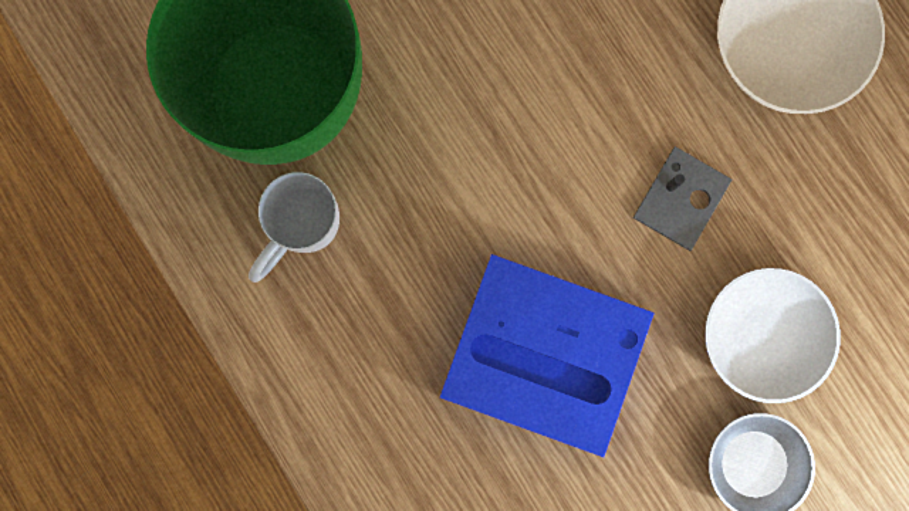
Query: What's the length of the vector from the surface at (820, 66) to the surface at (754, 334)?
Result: ~26.8 cm
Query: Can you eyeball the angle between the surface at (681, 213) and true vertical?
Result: ~90 deg
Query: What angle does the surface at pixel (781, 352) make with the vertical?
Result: ~89 deg
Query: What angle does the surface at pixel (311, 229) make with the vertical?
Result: ~90 deg
